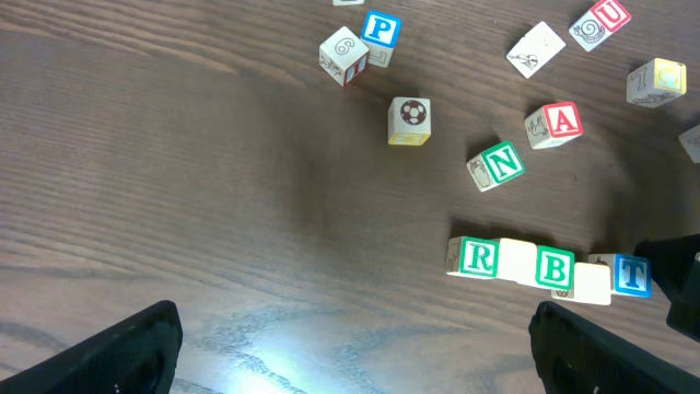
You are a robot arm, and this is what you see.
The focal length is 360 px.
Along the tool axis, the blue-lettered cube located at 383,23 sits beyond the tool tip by 260 millimetres.
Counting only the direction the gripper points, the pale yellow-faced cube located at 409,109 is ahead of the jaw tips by 214 millimetres.
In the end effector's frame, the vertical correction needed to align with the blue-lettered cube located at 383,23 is 72 millimetres up.
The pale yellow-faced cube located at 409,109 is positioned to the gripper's right.
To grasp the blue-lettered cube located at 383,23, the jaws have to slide right.
